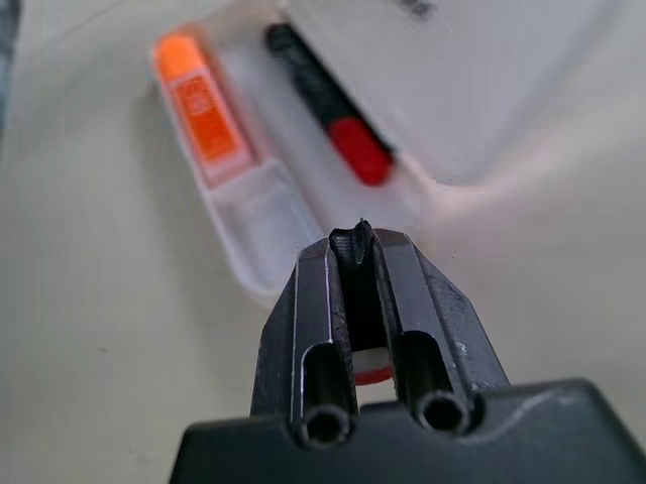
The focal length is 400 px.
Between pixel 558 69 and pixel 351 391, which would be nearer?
pixel 351 391

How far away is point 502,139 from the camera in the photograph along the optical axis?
0.477 ft

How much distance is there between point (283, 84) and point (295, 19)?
37mm

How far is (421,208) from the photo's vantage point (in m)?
0.181

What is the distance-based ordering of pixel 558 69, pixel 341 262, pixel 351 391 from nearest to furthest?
pixel 351 391, pixel 341 262, pixel 558 69

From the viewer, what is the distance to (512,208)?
179 millimetres

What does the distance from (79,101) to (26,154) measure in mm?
46

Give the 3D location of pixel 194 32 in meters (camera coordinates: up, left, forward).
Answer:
(0.138, 0.081, 0.260)

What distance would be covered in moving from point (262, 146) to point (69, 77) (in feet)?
0.520

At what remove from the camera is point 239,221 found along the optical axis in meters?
0.189

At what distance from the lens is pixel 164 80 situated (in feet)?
0.730

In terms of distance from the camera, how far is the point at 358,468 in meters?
0.046

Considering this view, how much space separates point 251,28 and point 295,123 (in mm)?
92

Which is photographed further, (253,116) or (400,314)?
(253,116)

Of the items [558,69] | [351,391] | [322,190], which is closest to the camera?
[351,391]

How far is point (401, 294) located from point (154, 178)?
17.8cm

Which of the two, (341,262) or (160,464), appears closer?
(341,262)

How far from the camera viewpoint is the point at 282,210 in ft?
0.622

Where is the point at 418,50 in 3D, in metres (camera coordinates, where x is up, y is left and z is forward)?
(0.083, -0.044, 0.173)

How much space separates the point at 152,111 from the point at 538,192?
0.213 meters

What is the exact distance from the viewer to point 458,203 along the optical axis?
0.598 ft

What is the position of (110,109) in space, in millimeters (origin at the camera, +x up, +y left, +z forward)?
(81, 126, 240)

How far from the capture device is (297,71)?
20.7cm
